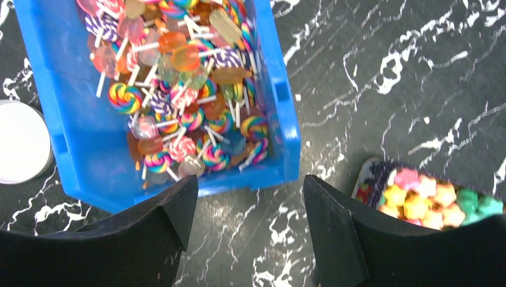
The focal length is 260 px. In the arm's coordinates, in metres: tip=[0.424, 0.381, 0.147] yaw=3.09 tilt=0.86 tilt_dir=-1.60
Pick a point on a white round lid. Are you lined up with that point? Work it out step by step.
White round lid: pixel (25, 143)
Going straight down, the gripper lands at: (252, 166)
Error right in the image ≈ -0.237 m
Error up in the image ≈ 0.020 m
Image right, in the arm's axes = (cos(yaw), sin(yaw)) = (cos(3.09), sin(3.09)) = (-0.999, 0.052)
Image up, in the arm's axes = (-sin(yaw), cos(yaw)) = (-0.052, -0.999)
Move = error right × image right + error up × image up = -0.237 × (-0.999, 0.052) + 0.020 × (-0.052, -0.999) = (0.236, -0.032) m
Target = tip + move = (0.424, 0.381) + (0.236, -0.032) = (0.660, 0.349) m
Distance to move = √(0.236² + (-0.032)²) = 0.238 m
Lined up (within 0.02 m)? 0.238 ≥ 0.02, so no
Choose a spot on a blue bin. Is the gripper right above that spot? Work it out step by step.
Blue bin: pixel (86, 125)
Going straight down, the gripper lands at: (252, 166)
Error right in the image ≈ -0.114 m
Error up in the image ≈ 0.033 m
Image right, in the arm's axes = (cos(yaw), sin(yaw)) = (cos(3.09), sin(3.09)) = (-0.999, 0.052)
Image up, in the arm's axes = (-sin(yaw), cos(yaw)) = (-0.052, -0.999)
Move = error right × image right + error up × image up = -0.114 × (-0.999, 0.052) + 0.033 × (-0.052, -0.999) = (0.112, -0.039) m
Target = tip + move = (0.424, 0.381) + (0.112, -0.039) = (0.536, 0.342) m
Distance to move = √(0.112² + (-0.039)²) = 0.119 m
Lined up (within 0.02 m)? 0.119 ≥ 0.02, so no
